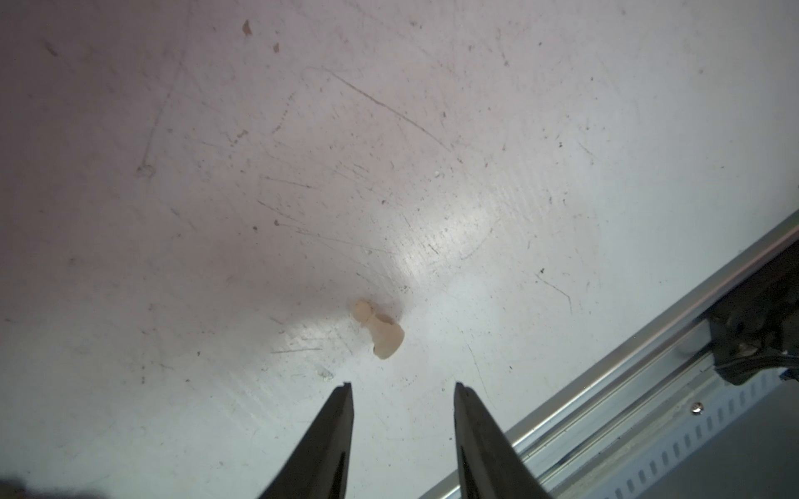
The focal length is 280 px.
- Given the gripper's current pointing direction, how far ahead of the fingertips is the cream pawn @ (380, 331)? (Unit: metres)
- 0.036 metres
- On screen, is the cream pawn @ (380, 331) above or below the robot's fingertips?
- above
